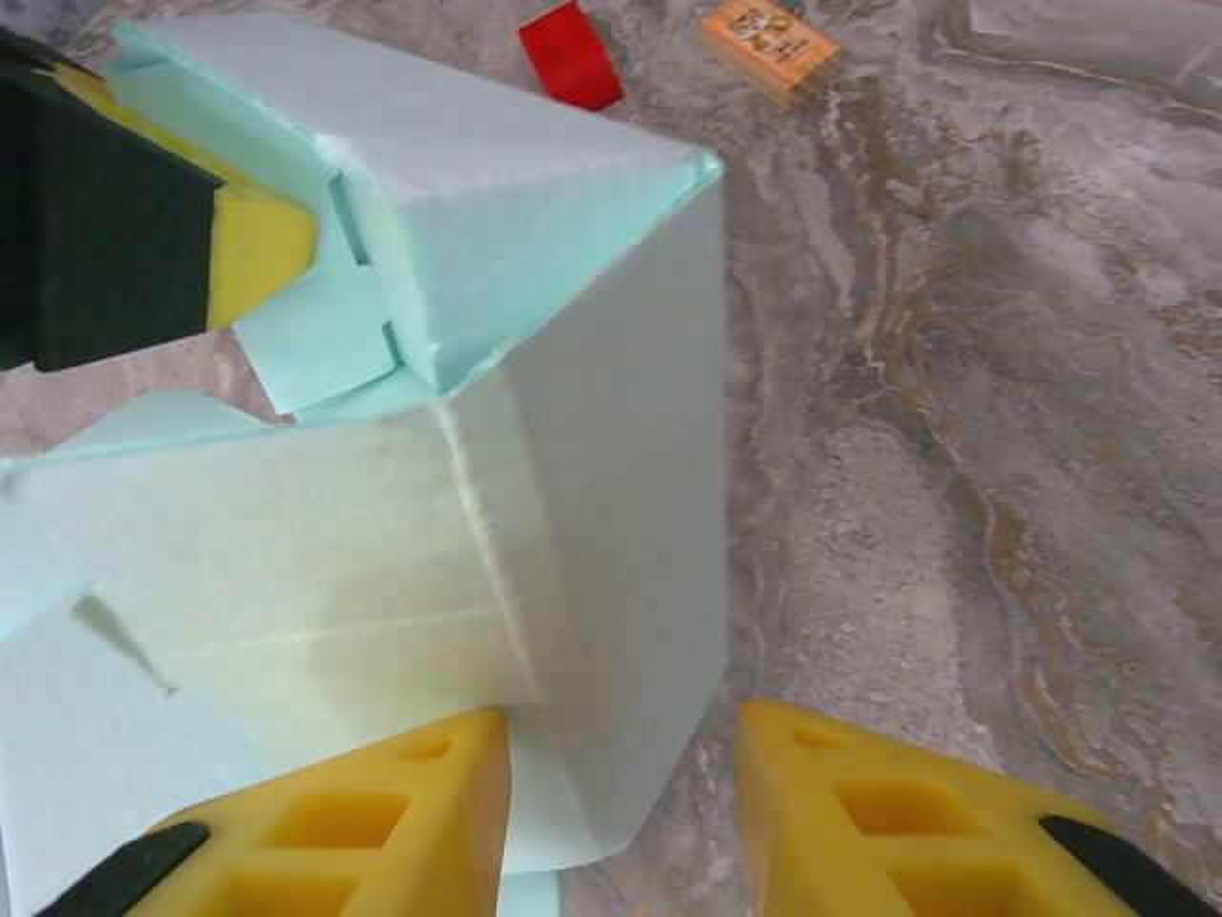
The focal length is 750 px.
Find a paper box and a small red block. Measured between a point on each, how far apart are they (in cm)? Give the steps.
Paper box: at (482, 524), depth ≈ 7.8 cm
Small red block: at (566, 52), depth ≈ 33.9 cm
Offset in the image plane ≈ 19.3 cm
Depth offset = 33.9 − 7.8 = 26.1 cm
Distance = √(offset in the image plane² + depth offset²) = √(19.3² + 26.1²) = 32.5 cm
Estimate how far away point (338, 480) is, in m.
0.07
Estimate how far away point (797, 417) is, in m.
0.27
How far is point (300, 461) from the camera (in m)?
0.07
